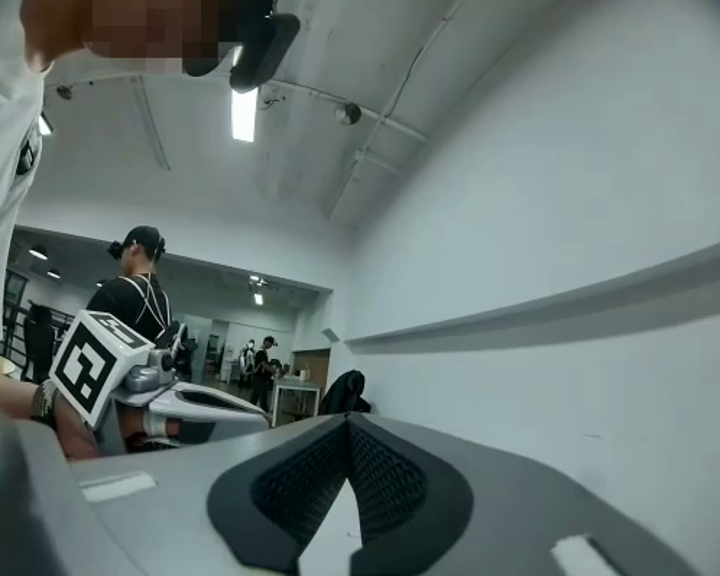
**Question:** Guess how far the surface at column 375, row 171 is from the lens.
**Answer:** 2.233m.

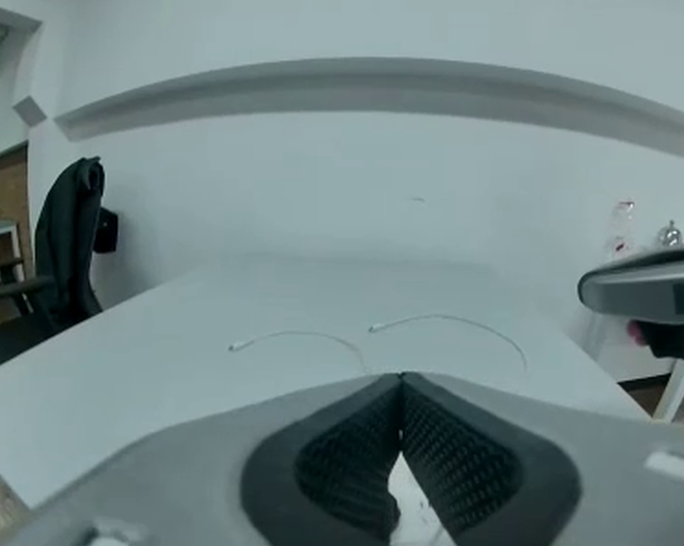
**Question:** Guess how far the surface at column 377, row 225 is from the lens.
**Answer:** 1.132m.

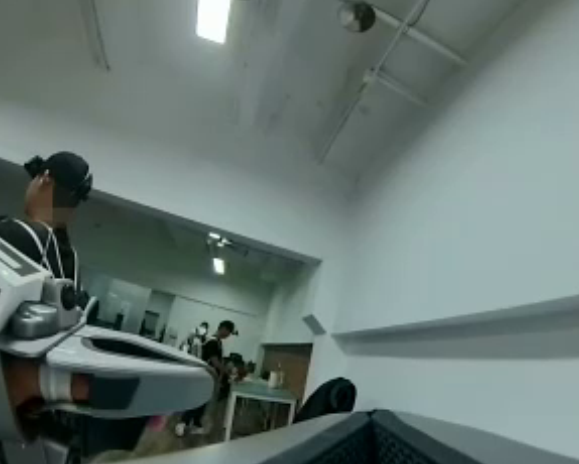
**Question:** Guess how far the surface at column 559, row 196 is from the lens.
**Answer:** 0.691m.

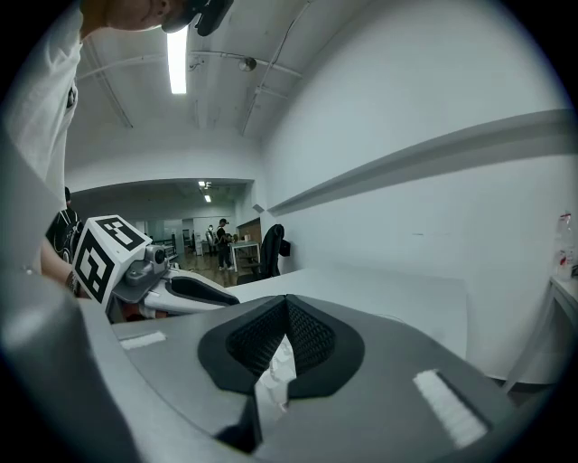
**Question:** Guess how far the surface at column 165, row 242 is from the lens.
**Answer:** 4.407m.

